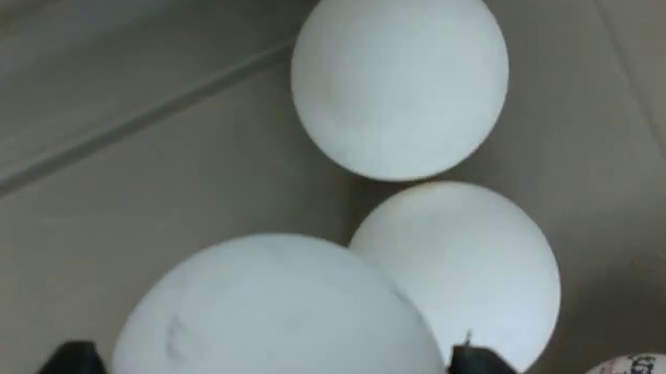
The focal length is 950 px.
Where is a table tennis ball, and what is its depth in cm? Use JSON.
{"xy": [402, 53], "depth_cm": 16.7}
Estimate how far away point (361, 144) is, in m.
0.171
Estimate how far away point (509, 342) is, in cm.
16.9
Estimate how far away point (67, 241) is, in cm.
18.8
